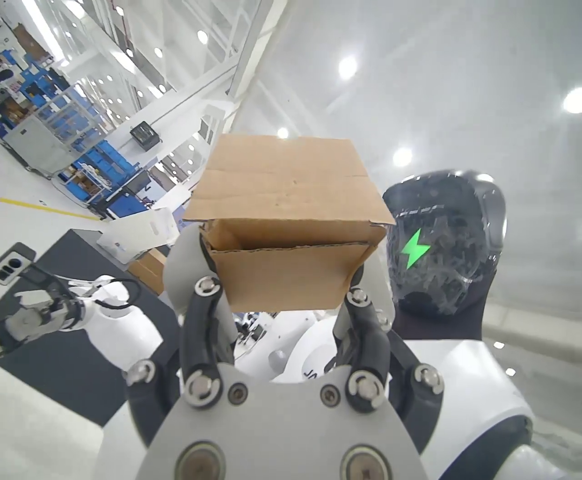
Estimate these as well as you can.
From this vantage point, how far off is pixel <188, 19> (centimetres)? 708.5 centimetres
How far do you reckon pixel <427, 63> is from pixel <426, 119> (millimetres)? 1119 millimetres
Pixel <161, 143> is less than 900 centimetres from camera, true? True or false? true
